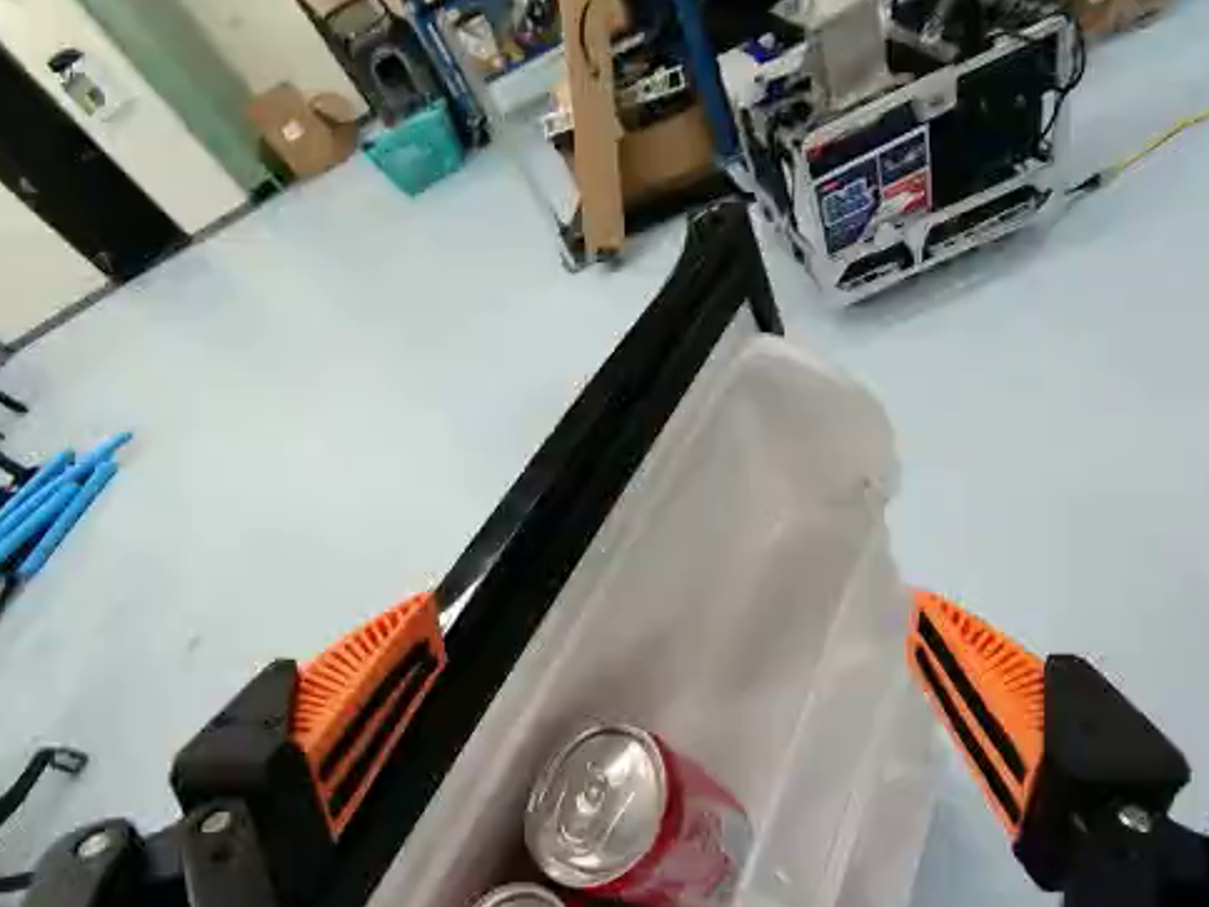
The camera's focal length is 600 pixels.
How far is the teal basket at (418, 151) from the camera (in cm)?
364.5
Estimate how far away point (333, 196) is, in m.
4.650
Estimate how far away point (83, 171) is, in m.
4.993
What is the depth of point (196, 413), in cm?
277.1
